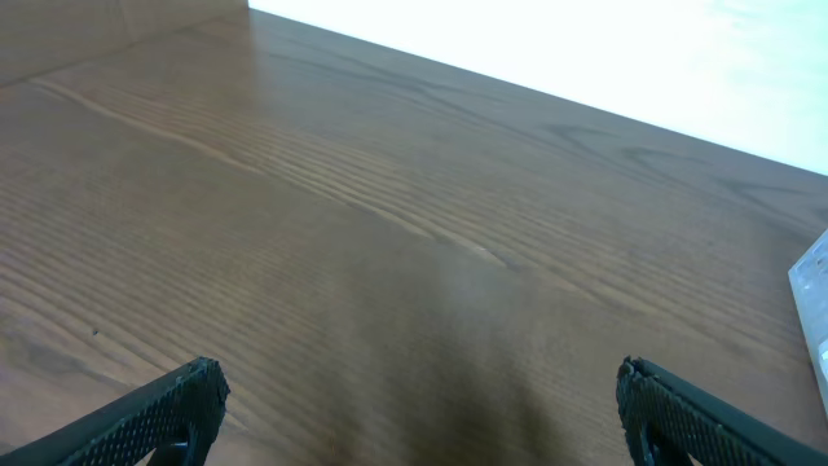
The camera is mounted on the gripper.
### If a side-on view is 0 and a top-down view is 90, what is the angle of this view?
Approximately 43 degrees.

